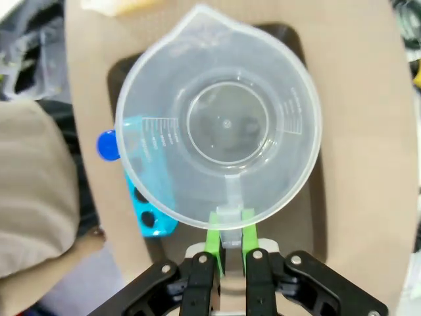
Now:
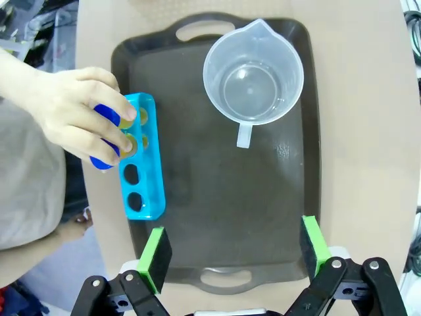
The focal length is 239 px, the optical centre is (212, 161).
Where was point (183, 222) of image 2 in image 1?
[196, 231]
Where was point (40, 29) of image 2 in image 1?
[27, 50]
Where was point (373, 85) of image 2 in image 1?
[366, 78]
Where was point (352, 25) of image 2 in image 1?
[341, 20]
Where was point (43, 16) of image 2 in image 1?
[28, 36]
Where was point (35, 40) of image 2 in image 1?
[24, 61]
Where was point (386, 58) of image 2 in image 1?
[377, 49]
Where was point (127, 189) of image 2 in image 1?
[139, 209]
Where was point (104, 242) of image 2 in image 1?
[121, 258]
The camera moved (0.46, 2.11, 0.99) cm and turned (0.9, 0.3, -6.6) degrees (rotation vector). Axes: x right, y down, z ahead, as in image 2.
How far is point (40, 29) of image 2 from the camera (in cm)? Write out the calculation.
In image 1: (27, 50)
Lens distortion: too large to triangulate
Depth by eye ≈ 108.4 cm
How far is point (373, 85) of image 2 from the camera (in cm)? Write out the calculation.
In image 1: (366, 78)
Lens distortion: too large to triangulate
Depth by eye ≈ 29.6 cm
